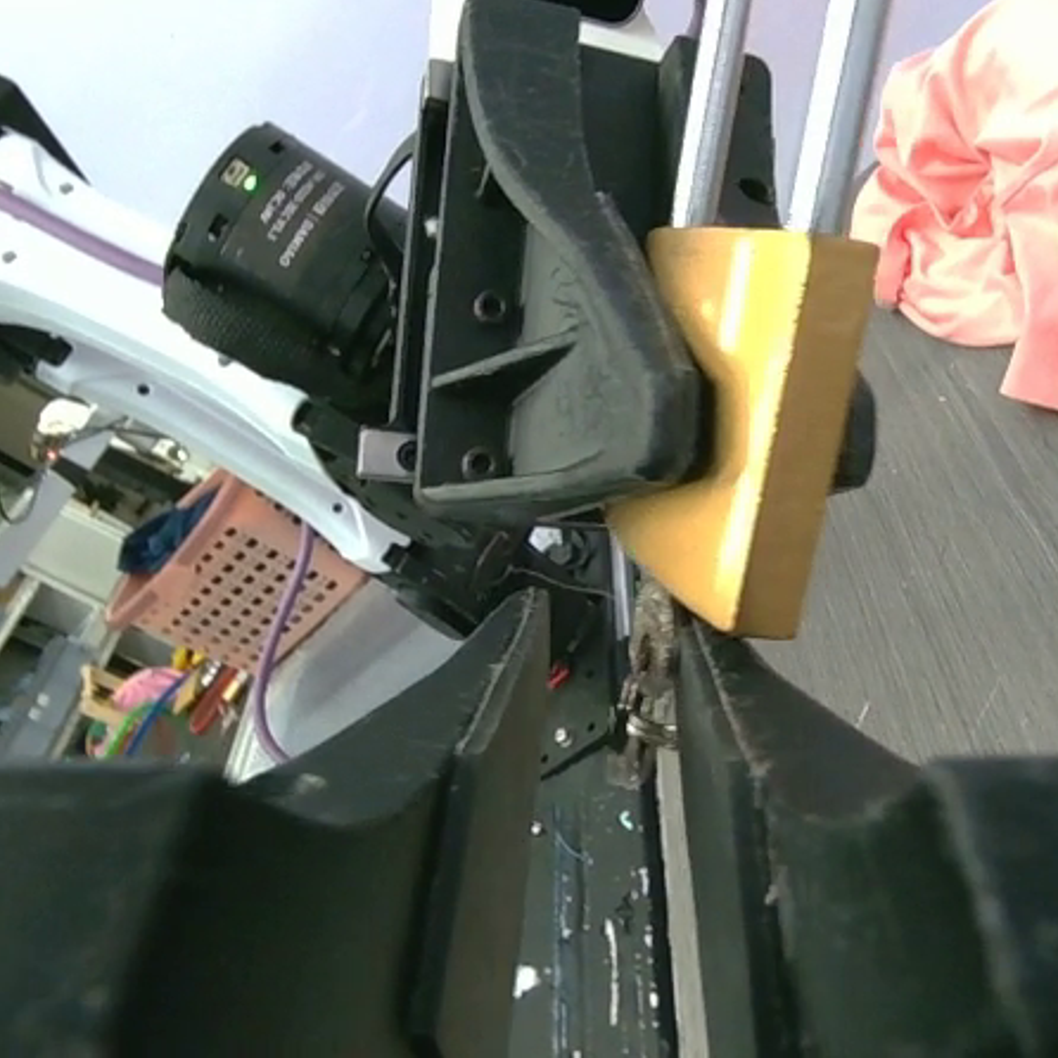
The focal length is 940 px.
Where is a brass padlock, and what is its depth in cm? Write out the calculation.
Position in the image: (769, 304)
Edges: (708, 621), (766, 231)
Span in the image = sqrt((766 - 708)^2 + (621 - 231)^2) = 394 px
True span ≈ 4.4 cm
Distance from the camera = focal length * true span / span in the image = 940 * 4.4 / 394 = 10.5 cm
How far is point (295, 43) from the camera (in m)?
0.66
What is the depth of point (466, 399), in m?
0.17
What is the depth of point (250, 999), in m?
0.04
